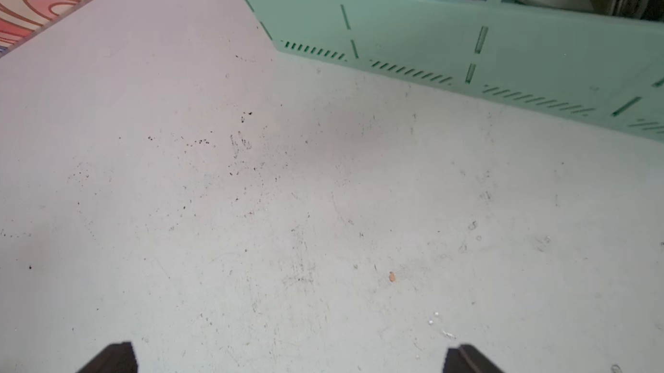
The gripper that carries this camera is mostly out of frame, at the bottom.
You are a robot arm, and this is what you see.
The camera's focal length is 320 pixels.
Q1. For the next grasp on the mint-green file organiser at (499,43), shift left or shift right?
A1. For the mint-green file organiser at (499,43), it's right.

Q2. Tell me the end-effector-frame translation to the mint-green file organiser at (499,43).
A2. The gripper should go 10.4 cm to the right, 7.2 cm up and 12.2 cm forward.

